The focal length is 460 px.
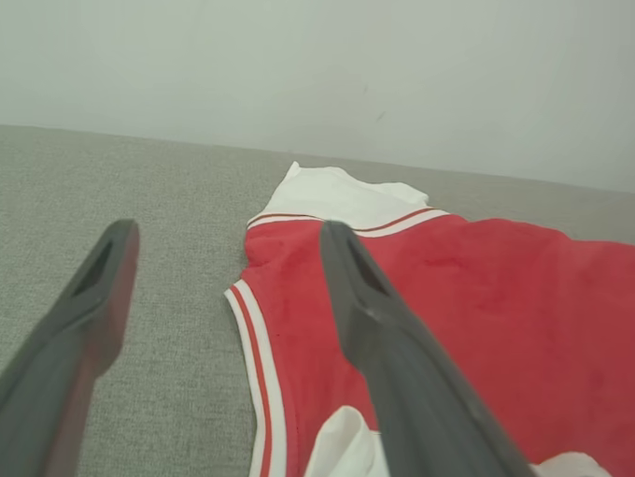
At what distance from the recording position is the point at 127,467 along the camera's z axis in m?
0.18

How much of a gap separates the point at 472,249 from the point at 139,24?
0.48m

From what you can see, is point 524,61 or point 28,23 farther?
point 524,61

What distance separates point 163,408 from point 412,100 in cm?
59.3

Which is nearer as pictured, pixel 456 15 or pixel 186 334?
pixel 186 334

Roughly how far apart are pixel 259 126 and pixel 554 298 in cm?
45.3

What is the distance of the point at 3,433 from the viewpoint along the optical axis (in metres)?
0.05

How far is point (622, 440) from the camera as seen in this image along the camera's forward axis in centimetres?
24.7

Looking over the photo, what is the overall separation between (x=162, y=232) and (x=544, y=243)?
26.5 cm

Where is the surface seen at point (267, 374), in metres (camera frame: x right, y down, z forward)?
(-0.025, 0.067, 0.225)

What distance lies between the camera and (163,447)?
188mm

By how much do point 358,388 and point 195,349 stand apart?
0.268 ft

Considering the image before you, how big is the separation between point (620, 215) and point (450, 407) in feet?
1.72

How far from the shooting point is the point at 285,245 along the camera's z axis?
286 mm

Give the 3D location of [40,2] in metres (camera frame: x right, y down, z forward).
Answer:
(-0.344, -0.301, 0.496)

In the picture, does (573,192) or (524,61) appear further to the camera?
(524,61)

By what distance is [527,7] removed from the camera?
0.65 metres

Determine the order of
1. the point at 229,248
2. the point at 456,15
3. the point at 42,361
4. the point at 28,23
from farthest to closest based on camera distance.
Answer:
the point at 456,15, the point at 28,23, the point at 229,248, the point at 42,361

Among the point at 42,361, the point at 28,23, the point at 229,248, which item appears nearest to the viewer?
the point at 42,361

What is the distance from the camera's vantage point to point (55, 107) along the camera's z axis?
1.852 ft

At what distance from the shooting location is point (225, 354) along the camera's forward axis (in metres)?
0.23

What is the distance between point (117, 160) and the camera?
37.5 centimetres

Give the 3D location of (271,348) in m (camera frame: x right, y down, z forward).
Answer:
(-0.024, 0.057, 0.235)
